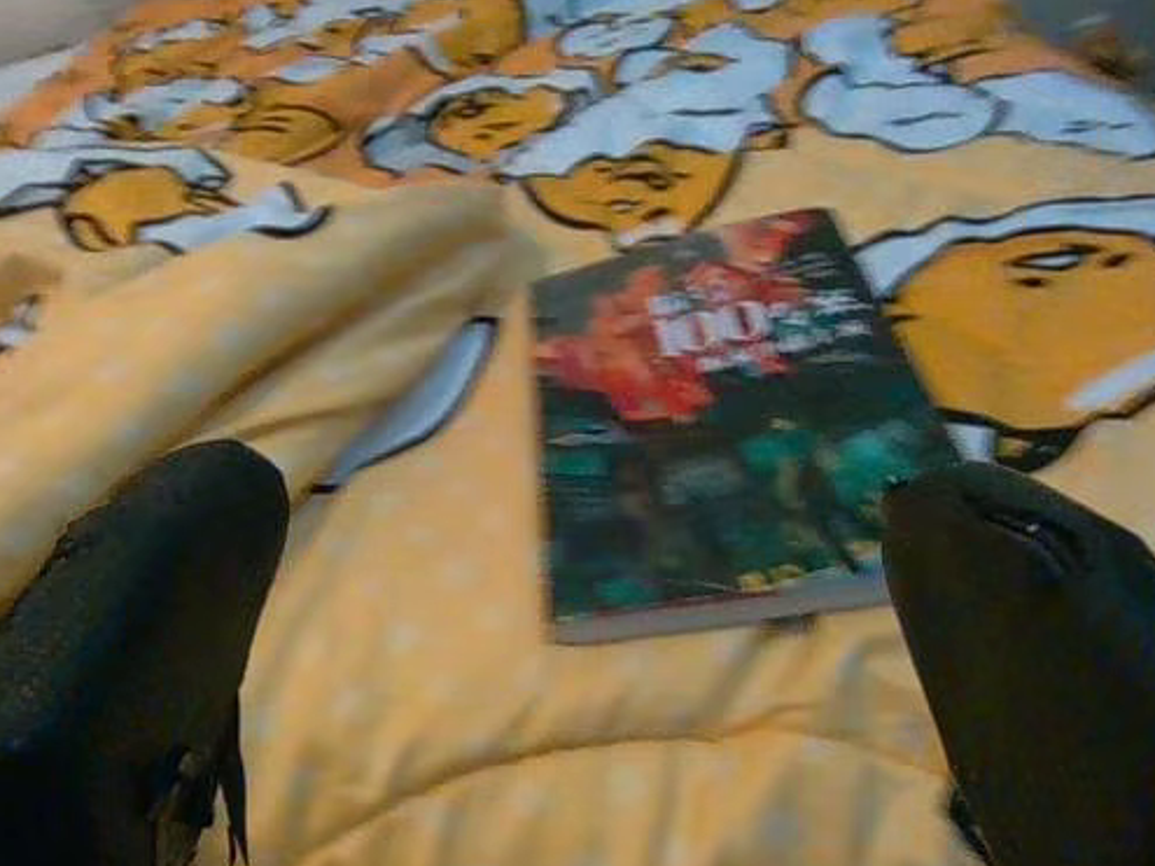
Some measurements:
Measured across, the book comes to 5.5 inches.
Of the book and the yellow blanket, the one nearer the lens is the yellow blanket.
